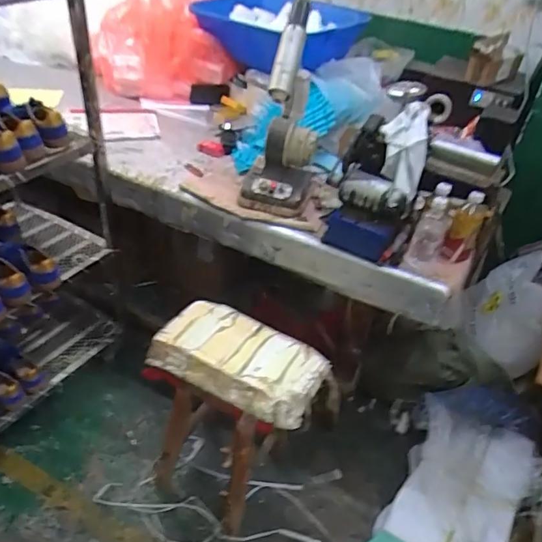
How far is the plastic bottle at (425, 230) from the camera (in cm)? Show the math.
Opposite edges: (448, 183), (415, 268)
Actual span ≈ 23.0 cm
Apparent span = √((448 - 415)² + (268 - 183)²) = 91 px
Focal length ≈ 500 px
Distance from the camera = focal length × actual span / apparent span = 500 × 23.0 / 91 = 126.4 cm
